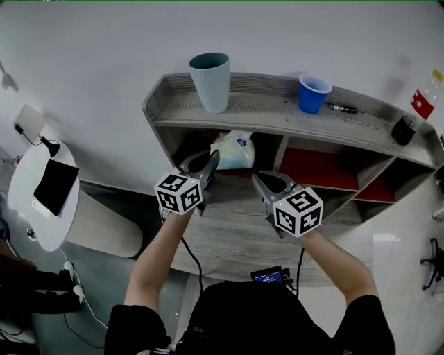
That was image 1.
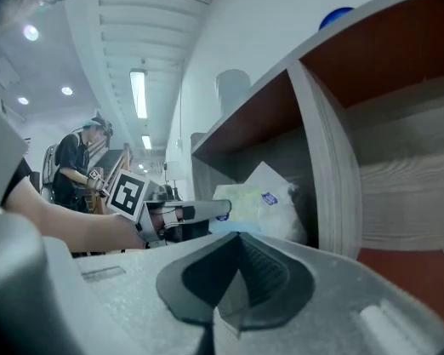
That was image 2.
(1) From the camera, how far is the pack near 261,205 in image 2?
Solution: 186 mm
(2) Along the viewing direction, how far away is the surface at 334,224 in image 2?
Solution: 56 mm
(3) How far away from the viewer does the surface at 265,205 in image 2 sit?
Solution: 181 mm
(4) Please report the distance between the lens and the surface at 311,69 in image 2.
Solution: 64 mm
